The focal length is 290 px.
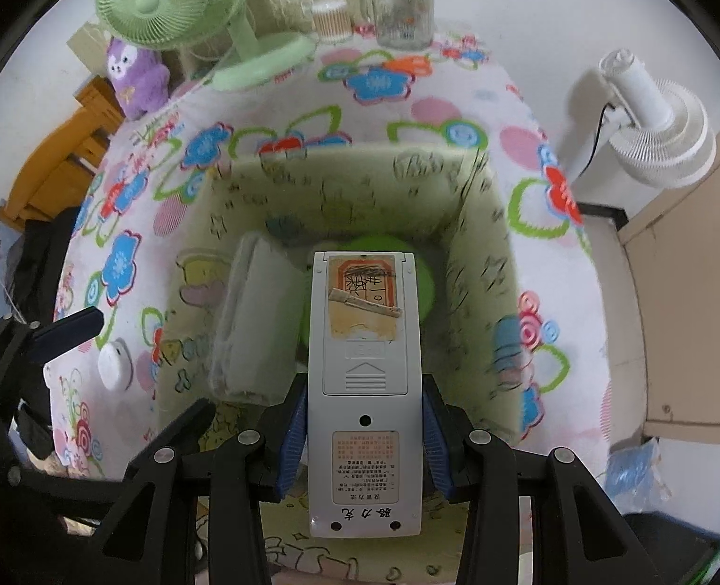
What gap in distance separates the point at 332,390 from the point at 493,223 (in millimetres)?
94

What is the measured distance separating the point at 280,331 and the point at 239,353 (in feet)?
0.09

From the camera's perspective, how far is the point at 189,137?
0.31 metres

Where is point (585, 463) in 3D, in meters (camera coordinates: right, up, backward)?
(0.182, -0.135, -0.149)

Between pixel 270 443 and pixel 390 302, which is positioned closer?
pixel 270 443

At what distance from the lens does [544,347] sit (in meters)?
0.18

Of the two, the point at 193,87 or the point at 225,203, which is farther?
the point at 193,87

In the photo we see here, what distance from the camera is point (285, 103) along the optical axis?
29.2cm

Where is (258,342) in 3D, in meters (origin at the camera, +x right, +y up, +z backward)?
(-0.050, -0.024, -0.136)

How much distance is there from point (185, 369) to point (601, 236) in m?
1.41

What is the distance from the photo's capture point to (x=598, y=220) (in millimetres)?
937

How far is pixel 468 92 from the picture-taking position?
0.26 meters

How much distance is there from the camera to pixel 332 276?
120 mm

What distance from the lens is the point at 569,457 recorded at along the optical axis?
57 millimetres

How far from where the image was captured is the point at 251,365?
0.432 ft

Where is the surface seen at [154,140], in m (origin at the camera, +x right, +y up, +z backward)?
(-0.323, 0.245, -0.326)

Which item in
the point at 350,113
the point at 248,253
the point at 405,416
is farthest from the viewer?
the point at 350,113

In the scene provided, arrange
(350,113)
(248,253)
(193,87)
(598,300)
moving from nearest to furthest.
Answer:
(248,253)
(598,300)
(350,113)
(193,87)

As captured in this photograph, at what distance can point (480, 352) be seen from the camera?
114mm

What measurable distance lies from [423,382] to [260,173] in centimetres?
13.1

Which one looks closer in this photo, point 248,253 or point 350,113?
point 248,253

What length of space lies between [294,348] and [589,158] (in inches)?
27.24

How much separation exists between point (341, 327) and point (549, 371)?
0.17 meters
